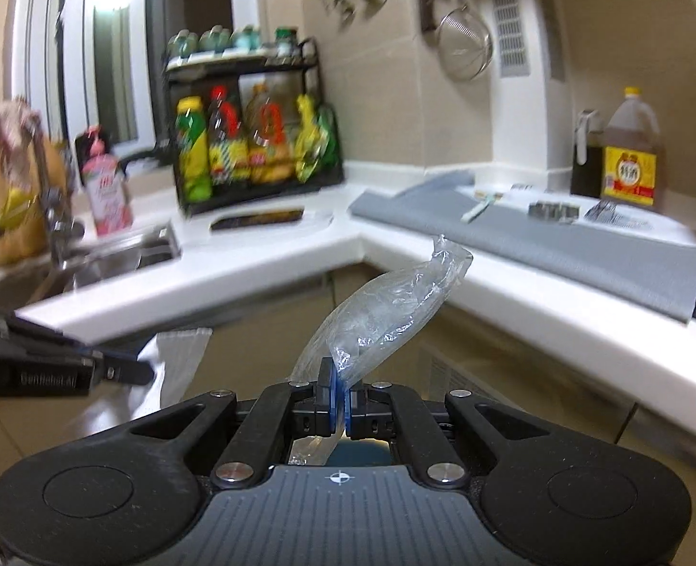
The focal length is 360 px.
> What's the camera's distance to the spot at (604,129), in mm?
~563 millimetres
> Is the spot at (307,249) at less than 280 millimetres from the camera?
no
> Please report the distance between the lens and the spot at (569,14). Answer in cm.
~53.5 centimetres
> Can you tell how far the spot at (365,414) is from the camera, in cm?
~9.2 centimetres
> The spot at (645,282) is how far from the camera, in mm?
~249 millimetres
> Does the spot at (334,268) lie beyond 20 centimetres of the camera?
yes
